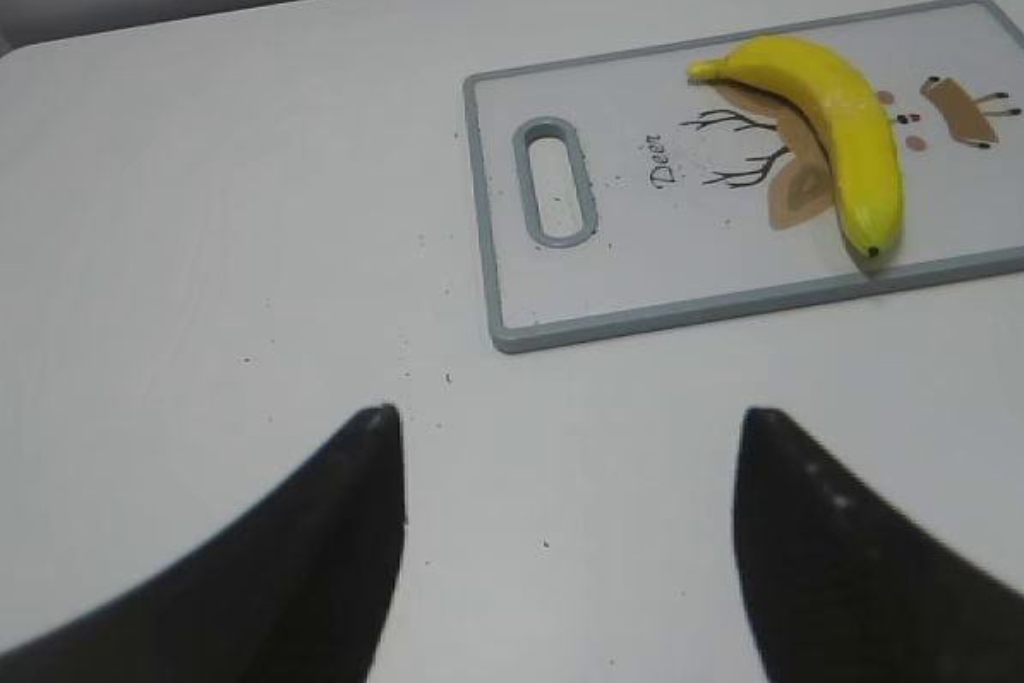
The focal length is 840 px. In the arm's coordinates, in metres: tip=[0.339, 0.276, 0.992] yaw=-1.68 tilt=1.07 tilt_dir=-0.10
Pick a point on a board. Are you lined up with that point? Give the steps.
Board: at (517, 273)
Going straight down, the gripper lands: below the picture
Error right in the picture ≈ -0.027 m
Error up in the picture ≈ 0.222 m
Picture right, in the arm's axes = (cos(yaw), sin(yaw)) = (cos(-1.68), sin(-1.68)) = (-0.109, -0.994)
Picture up, in the arm's axes = (-sin(yaw), cos(yaw)) = (0.994, -0.109)
Move = error right * picture right + error up * picture up = -0.027 * (-0.109, -0.994) + 0.222 * (0.994, -0.109) = (0.224, 0.003) m
Target = tip + move = (0.339, 0.276) + (0.224, 0.003) = (0.563, 0.279) m
Length of the move = sqrt(0.224^2 + 0.003^2) = 0.224 m
Lined up (within 0.02 m)? 0.224 >= 0.02, so no
